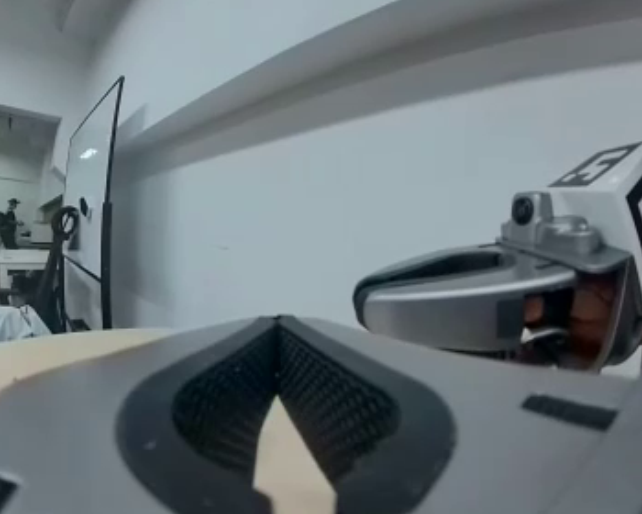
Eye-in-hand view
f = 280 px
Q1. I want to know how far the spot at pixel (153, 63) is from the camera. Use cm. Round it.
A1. About 92cm from the camera.

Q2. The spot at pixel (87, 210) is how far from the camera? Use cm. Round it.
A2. I'd say 99cm.

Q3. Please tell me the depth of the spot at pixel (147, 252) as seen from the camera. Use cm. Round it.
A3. The depth is 127cm.

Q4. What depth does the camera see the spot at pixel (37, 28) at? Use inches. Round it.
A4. Somewhere near 48in.

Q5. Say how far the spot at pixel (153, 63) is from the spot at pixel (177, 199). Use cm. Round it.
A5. ~68cm

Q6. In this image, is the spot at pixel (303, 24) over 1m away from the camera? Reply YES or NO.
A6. NO.

